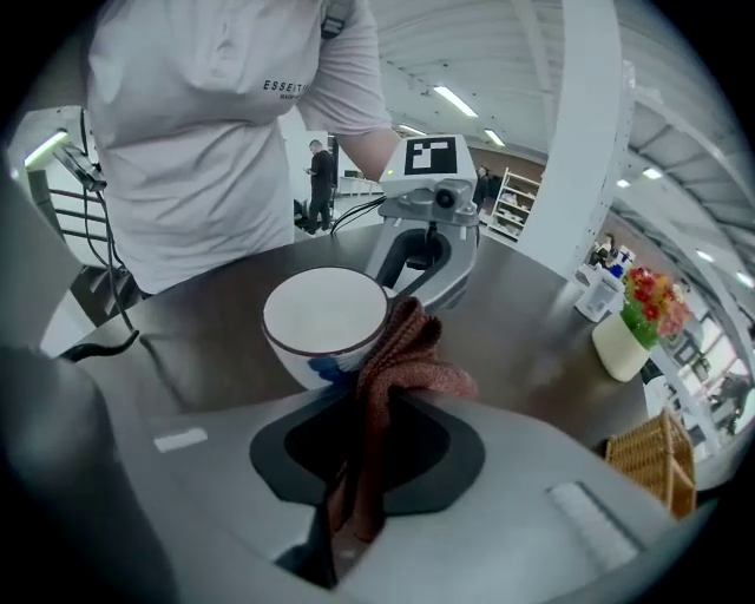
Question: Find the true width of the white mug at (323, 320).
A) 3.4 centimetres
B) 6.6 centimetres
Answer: B

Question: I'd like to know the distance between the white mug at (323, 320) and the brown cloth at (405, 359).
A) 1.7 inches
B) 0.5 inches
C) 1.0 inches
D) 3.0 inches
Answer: A

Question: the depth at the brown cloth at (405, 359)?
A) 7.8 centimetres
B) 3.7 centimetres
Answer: A

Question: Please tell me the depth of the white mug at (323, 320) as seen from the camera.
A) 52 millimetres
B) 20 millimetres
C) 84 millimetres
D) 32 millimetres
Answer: C

